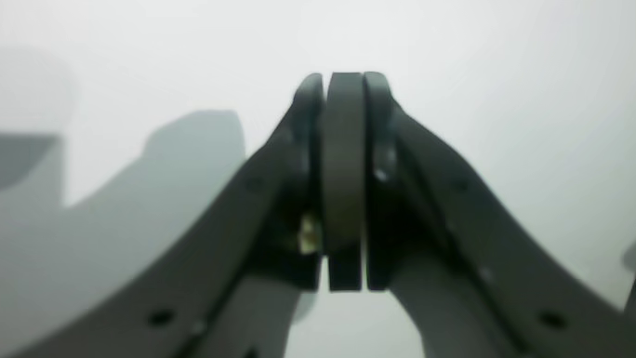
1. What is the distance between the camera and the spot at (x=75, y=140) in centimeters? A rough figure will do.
about 17 centimeters
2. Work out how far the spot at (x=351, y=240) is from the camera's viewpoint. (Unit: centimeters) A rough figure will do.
about 9 centimeters
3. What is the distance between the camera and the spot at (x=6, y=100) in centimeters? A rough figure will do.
about 16 centimeters
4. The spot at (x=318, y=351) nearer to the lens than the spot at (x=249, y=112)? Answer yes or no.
no
